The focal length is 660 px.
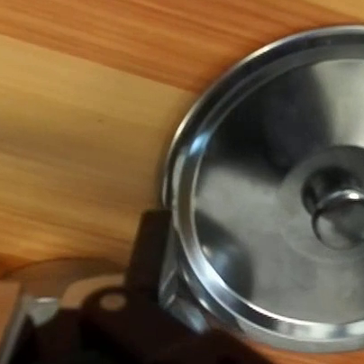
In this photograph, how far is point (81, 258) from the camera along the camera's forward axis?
0.189 m

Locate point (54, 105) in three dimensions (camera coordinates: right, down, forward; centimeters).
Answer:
(-3.2, -2.0, 17.2)

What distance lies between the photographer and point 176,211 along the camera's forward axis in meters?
0.181

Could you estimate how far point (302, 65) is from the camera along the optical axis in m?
0.165

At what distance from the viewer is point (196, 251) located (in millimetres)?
185

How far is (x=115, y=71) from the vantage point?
0.551 ft

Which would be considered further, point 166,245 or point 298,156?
point 298,156

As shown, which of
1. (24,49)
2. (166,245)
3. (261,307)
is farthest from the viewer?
(261,307)

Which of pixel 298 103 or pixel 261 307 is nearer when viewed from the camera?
pixel 298 103

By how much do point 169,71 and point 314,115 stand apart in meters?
0.039

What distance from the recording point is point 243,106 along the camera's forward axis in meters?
0.169

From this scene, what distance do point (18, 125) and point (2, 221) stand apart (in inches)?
1.12

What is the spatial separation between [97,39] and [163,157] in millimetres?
35

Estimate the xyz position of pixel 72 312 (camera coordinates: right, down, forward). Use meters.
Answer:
(-0.019, 0.023, 0.118)

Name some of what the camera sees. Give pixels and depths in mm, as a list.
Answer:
- silver lid [252, 196]: 179 mm

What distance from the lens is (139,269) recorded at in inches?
5.06

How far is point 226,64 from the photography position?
6.55 inches
